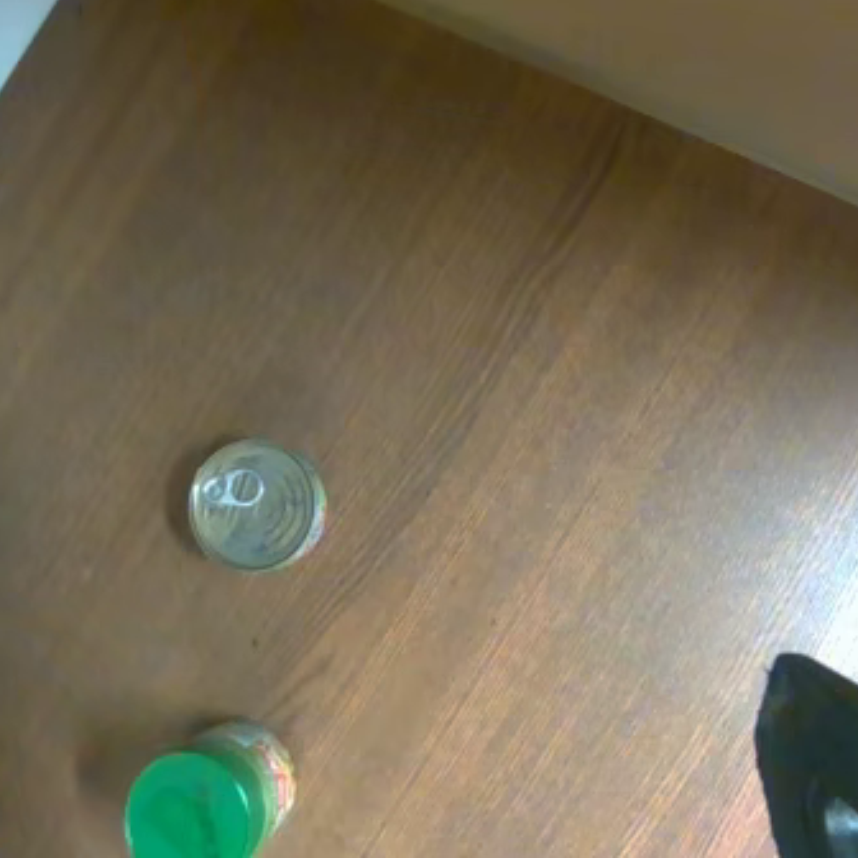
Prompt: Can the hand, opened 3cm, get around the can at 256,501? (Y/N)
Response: N

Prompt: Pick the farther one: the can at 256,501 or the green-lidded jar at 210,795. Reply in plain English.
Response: Given the can at 256,501 and the green-lidded jar at 210,795, the farther one from the lens is the can.

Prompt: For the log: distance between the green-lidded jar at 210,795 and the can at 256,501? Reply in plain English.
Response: In the real scene, the green-lidded jar at 210,795 and the can at 256,501 are separated by 6.0in, point to point.

